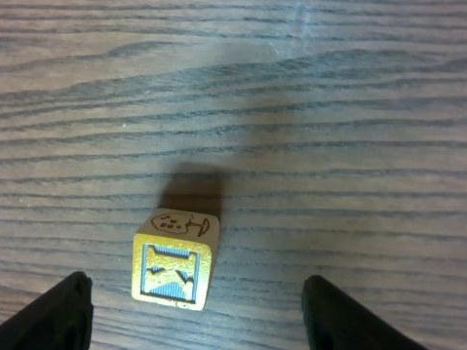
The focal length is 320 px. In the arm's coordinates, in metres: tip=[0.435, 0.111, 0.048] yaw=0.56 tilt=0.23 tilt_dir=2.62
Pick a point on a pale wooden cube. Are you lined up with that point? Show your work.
Pale wooden cube: pixel (175, 238)
Going straight down, the gripper lands at: (211, 253)
Error right in the image ≈ -0.013 m
Error up in the image ≈ 0.005 m
Image right, in the arm's axes = (cos(yaw), sin(yaw)) = (cos(0.56), sin(0.56)) = (0.847, 0.531)
Image up, in the arm's axes = (-sin(yaw), cos(yaw)) = (-0.531, 0.847)
Move = error right * image right + error up * image up = -0.013 * (0.847, 0.531) + 0.005 * (-0.531, 0.847) = (-0.014, -0.003) m
Goal = tip + move = (0.435, 0.111) + (-0.014, -0.003) = (0.421, 0.108) m
Length of the move = sqrt((-0.014)^2 + (-0.003)^2) = 0.014 m
Lined up (within 0.02 m)? 0.014 < 0.02, so yes
